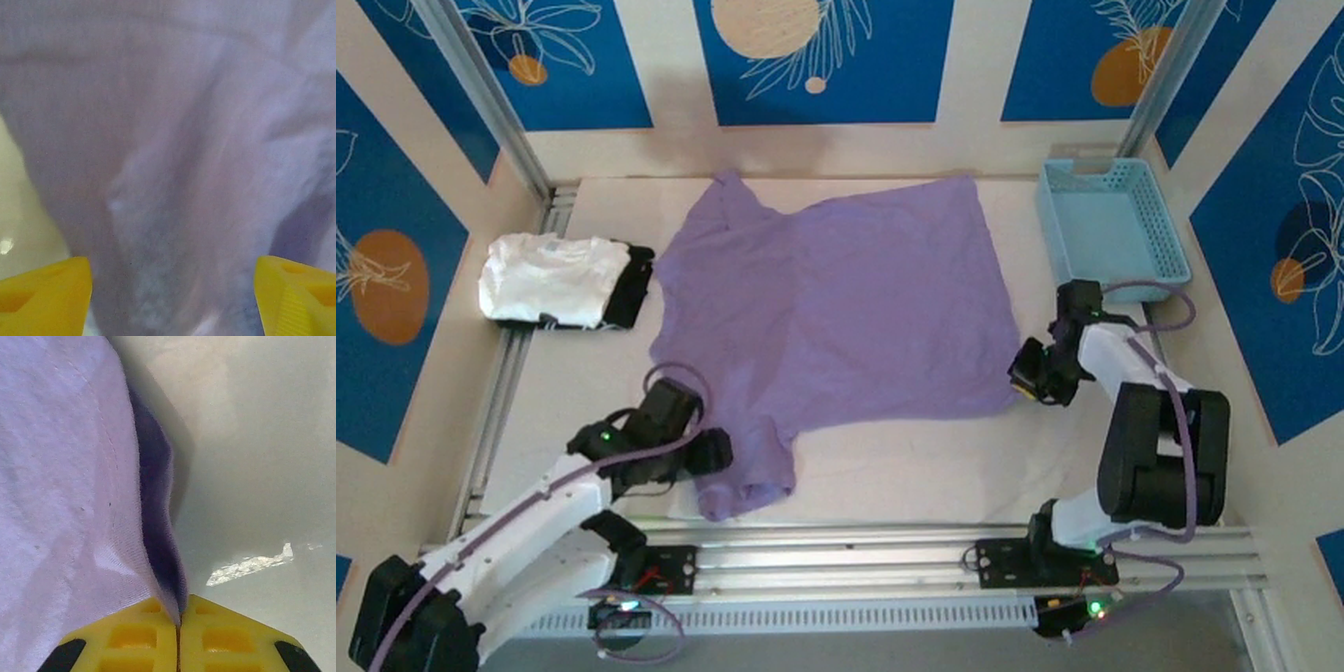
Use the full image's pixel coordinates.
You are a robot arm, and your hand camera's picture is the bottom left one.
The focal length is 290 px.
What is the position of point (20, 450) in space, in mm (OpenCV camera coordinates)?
(-59, -21, 117)

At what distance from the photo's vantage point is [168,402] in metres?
0.09

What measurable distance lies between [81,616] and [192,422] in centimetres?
10.6

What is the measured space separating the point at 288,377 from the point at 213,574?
0.07m

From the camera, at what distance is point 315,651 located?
0.373 ft

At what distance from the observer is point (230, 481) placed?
0.322 ft

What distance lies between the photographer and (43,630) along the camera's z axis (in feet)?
0.50

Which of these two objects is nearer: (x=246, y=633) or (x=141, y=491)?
(x=246, y=633)

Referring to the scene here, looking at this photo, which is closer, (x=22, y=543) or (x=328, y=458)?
(x=328, y=458)

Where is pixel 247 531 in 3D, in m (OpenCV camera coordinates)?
(0.029, 0.010, 0.103)

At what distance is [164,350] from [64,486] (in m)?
0.06

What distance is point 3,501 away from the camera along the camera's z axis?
129 mm

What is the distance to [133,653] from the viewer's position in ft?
0.20

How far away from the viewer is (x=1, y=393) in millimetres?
109

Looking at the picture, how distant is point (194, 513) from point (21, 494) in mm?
75

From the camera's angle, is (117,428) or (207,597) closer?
(117,428)

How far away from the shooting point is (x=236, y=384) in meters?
0.09
